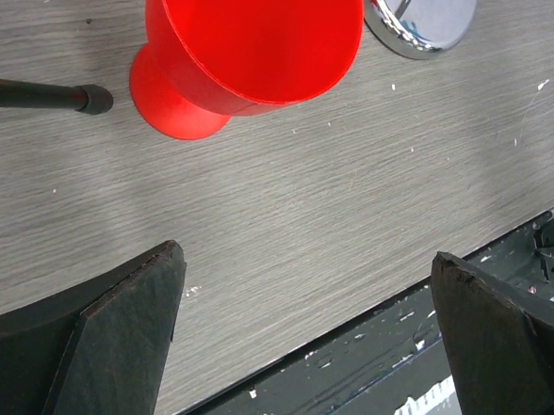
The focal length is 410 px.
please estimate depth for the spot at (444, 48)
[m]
I'd estimate 0.378 m.
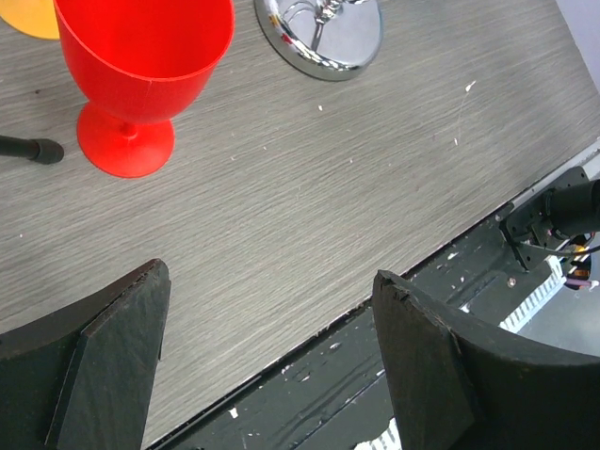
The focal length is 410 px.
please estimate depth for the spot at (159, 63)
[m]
I'd estimate 0.253 m.
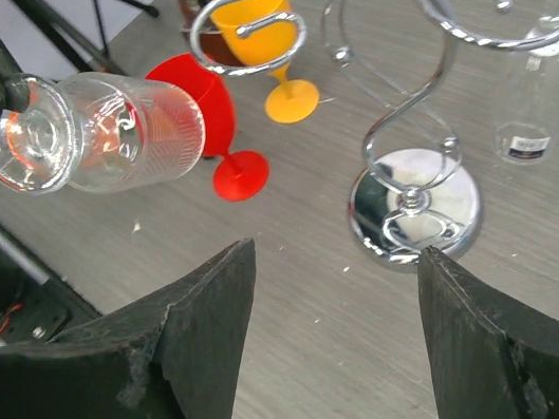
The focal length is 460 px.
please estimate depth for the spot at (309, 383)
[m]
I'd estimate 0.449 m.
